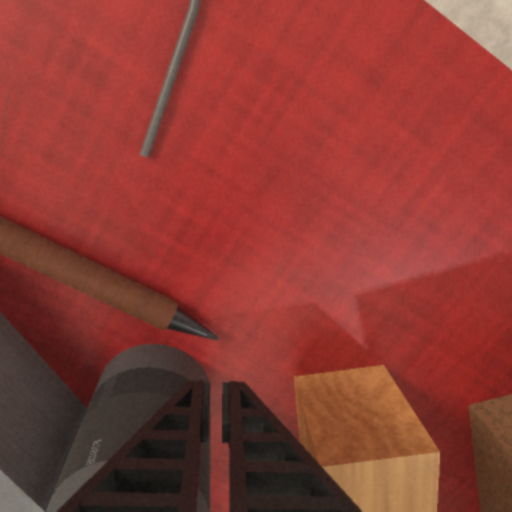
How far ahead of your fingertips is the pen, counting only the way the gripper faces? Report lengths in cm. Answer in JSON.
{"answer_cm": 3.0}
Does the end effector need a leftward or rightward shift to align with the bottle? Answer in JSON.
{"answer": "left"}
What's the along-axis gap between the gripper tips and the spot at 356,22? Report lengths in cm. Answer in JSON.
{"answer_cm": 4.4}
